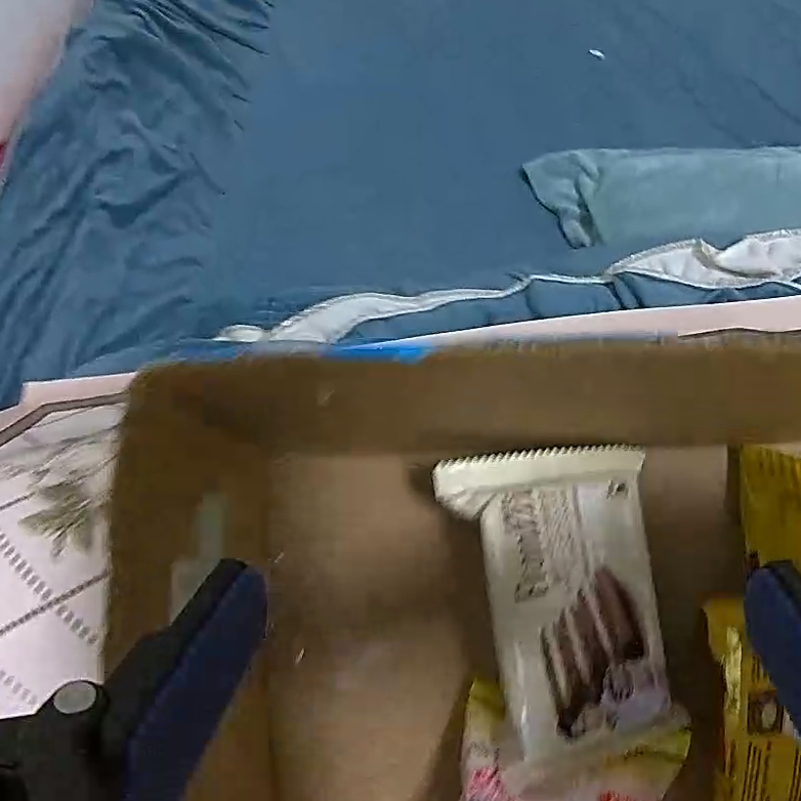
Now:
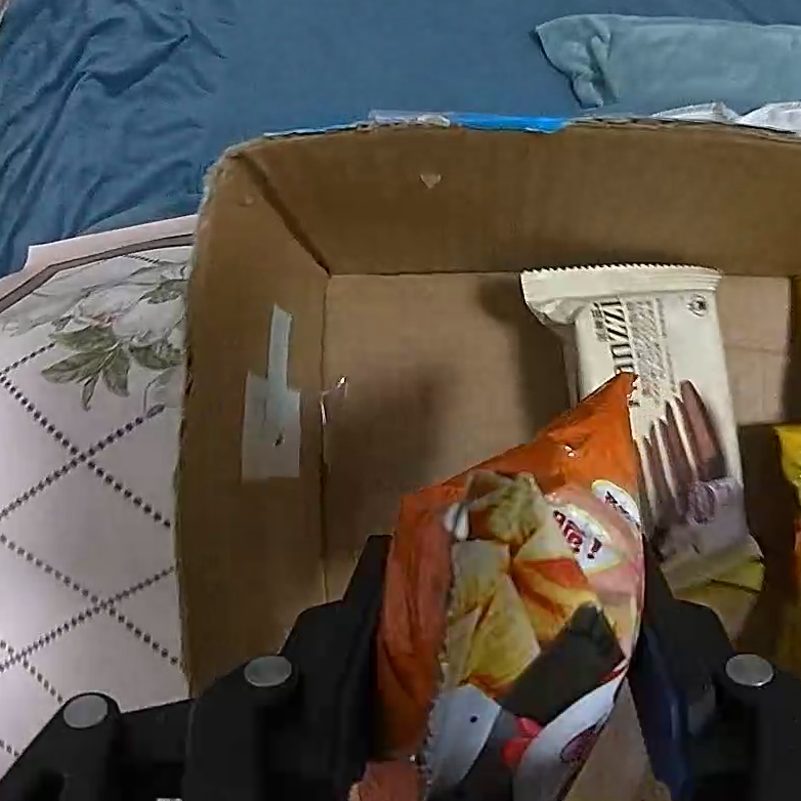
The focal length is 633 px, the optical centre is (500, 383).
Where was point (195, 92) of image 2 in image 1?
[196, 229]
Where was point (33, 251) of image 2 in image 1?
[30, 387]
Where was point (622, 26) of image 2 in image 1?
[608, 160]
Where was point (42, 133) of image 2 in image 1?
[52, 259]
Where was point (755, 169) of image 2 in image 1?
[642, 369]
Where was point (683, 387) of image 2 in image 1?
[599, 574]
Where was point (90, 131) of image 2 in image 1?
[96, 262]
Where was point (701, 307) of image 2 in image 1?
[621, 491]
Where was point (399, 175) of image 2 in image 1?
[298, 389]
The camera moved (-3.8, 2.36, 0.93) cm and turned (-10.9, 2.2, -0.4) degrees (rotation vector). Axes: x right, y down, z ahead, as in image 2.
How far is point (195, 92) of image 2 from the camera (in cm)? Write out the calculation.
Same point in image 1: (196, 229)
Lens distortion: too large to triangulate
Depth by eye: about 62.0 cm
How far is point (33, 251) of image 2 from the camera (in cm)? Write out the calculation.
Same point in image 1: (30, 387)
Lens distortion: too large to triangulate
Depth by eye: about 33.5 cm
